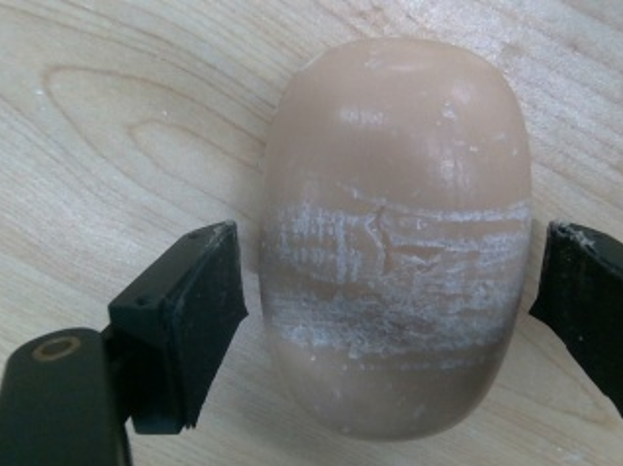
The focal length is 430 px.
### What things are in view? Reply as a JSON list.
["beige rounded bar with white marks", "black gripper jaws"]

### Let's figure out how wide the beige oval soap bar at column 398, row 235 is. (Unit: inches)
1.9in

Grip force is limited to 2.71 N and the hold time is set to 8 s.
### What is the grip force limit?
The grip force limit is 2.71 N.

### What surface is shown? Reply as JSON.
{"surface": "light wood with visible grain"}

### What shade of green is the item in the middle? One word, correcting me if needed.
Beige

